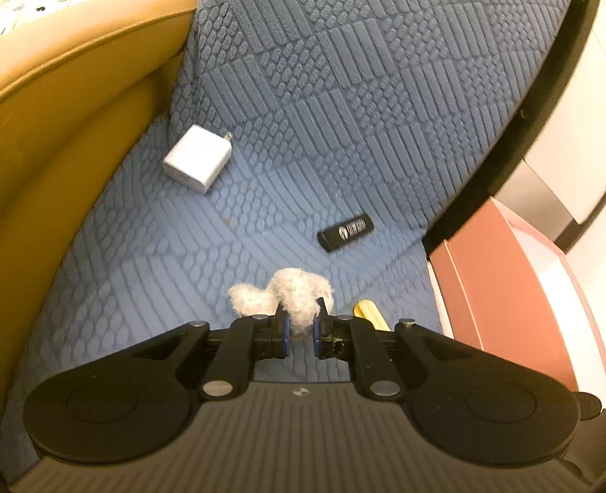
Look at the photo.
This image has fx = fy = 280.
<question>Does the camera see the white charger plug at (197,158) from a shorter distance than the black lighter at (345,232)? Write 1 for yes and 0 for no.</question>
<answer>1</answer>
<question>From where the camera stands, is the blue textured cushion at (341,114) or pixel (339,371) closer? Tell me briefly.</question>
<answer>Pixel (339,371) is closer to the camera.</answer>
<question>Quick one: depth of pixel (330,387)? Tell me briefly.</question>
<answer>6.3 cm or so.</answer>
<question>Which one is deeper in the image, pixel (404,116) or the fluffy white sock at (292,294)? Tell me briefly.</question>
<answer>I think pixel (404,116).</answer>
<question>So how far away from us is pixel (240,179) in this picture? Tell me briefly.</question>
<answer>30.2 cm.</answer>
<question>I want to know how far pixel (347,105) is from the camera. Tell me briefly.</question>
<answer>It's about 27.7 cm away.</answer>
